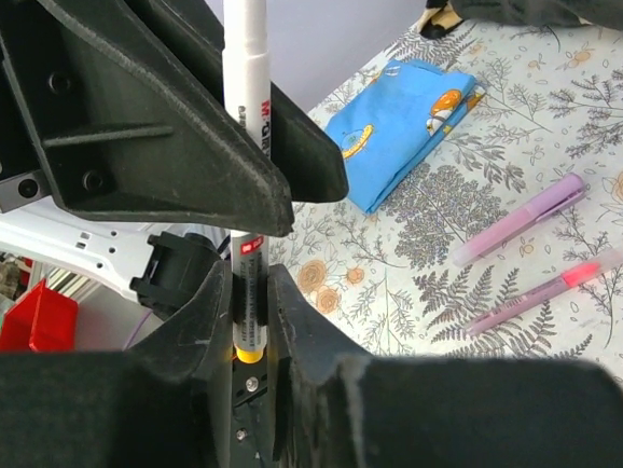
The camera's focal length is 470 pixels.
[request] If someone looks at a mirrored copy of this photo, which side, left or right, should they search for the translucent pink pen at (x=610, y=260)?
[reply] left
[request] Suppose the photo fades out column by column, beginning on the left. Is the lilac pen at (x=563, y=193) gone before the middle of the picture?
[reply] no
